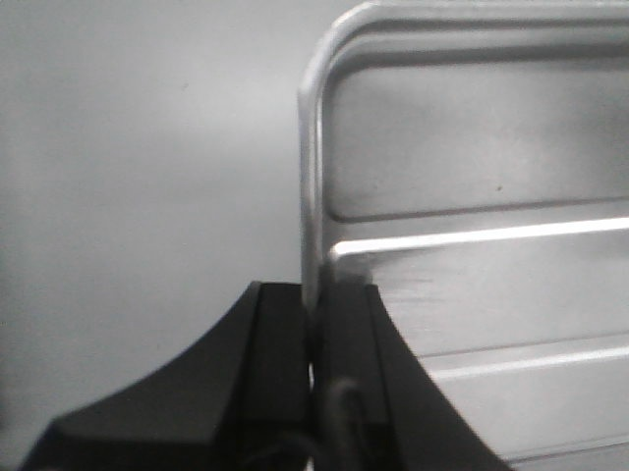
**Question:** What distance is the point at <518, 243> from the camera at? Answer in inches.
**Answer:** 6.0 in

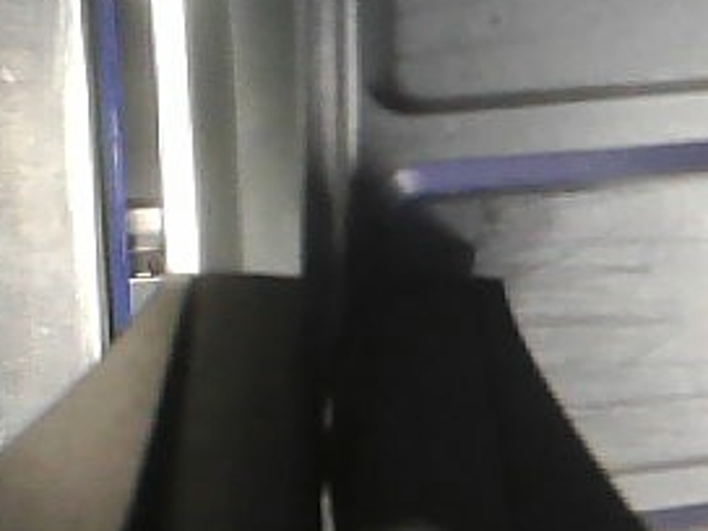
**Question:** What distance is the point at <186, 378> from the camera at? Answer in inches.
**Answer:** 3.9 in

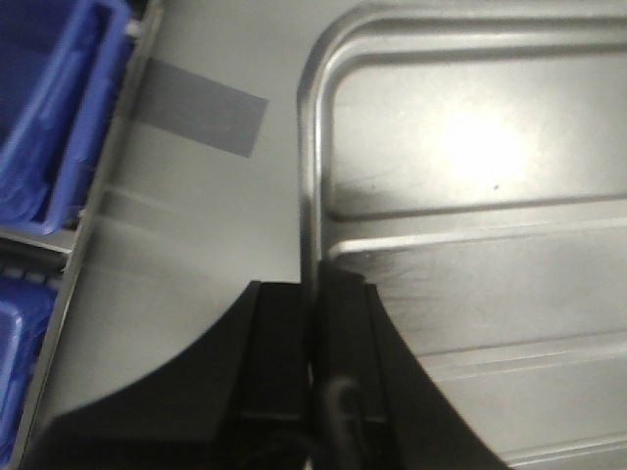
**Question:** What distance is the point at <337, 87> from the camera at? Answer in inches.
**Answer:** 5.1 in

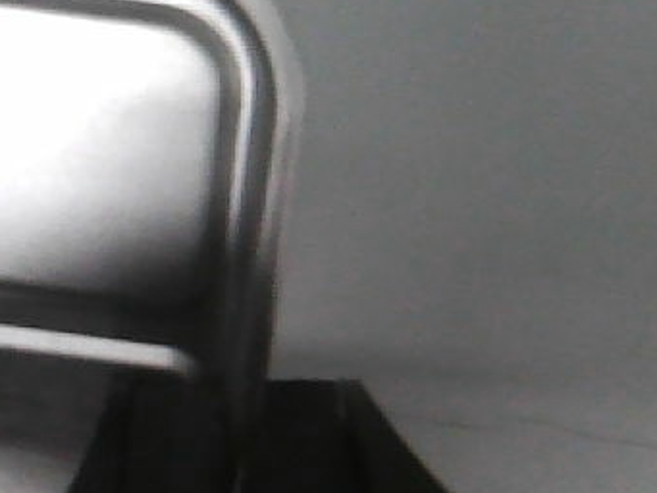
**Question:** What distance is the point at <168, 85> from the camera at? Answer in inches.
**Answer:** 4.9 in

